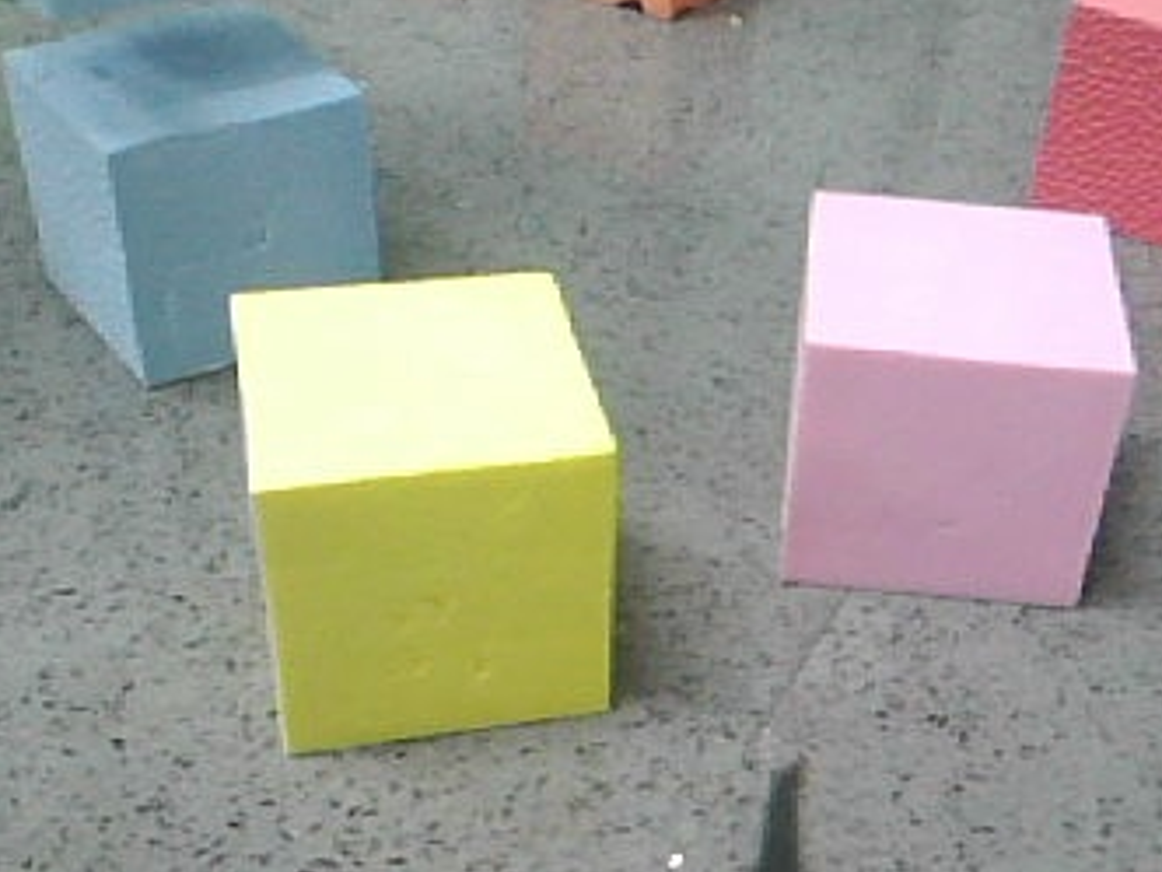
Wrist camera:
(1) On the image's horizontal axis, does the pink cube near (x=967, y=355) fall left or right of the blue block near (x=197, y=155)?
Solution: right
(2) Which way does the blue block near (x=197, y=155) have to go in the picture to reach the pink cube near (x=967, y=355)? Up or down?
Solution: down
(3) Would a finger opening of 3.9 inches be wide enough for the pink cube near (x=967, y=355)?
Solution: yes
